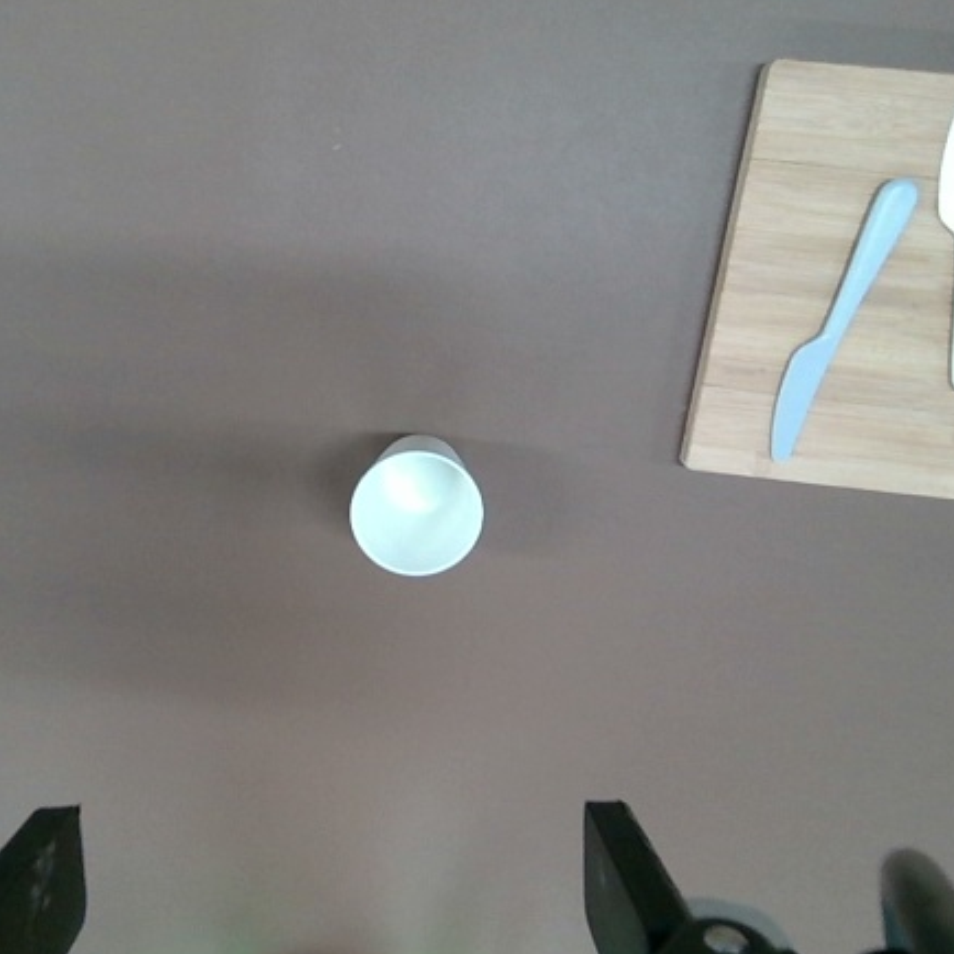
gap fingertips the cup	15.7 inches
